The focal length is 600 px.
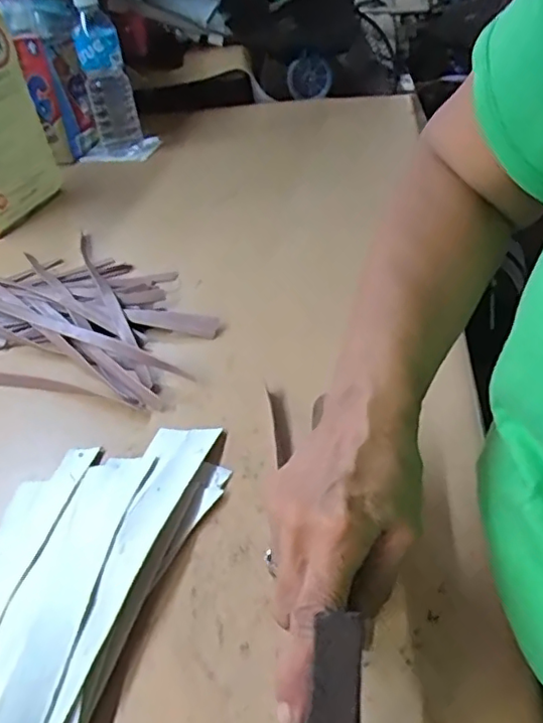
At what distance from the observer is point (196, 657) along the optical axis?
302mm

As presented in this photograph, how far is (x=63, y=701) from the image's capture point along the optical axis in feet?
0.905

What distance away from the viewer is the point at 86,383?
47.3 cm

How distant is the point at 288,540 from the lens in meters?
0.259

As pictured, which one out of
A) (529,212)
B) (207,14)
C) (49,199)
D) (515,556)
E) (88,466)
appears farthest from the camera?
(207,14)

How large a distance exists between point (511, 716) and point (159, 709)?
16.0cm

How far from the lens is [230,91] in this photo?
1009 mm

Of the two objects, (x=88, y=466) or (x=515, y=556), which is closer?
(x=515, y=556)

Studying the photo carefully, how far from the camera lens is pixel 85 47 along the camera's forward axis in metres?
0.785

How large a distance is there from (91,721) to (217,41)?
1.009 meters

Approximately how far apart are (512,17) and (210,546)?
32.1 centimetres

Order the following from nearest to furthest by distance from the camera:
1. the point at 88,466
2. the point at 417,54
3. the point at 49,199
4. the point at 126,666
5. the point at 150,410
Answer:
1. the point at 126,666
2. the point at 88,466
3. the point at 150,410
4. the point at 49,199
5. the point at 417,54

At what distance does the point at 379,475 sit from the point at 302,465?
0.039 m

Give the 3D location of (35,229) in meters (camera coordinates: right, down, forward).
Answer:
(-0.279, -0.156, 0.722)

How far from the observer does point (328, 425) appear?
0.292 metres

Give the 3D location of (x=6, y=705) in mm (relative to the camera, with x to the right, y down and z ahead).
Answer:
(-119, 155, 272)

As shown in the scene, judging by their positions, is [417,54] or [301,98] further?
[417,54]

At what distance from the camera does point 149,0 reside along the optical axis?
2.978 ft

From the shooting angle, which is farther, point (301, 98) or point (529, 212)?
point (301, 98)

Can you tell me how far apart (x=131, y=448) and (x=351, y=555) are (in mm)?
224

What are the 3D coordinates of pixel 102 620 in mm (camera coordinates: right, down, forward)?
(-85, 131, 304)

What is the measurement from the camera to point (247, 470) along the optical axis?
1.297ft

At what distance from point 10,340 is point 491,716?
0.456 metres
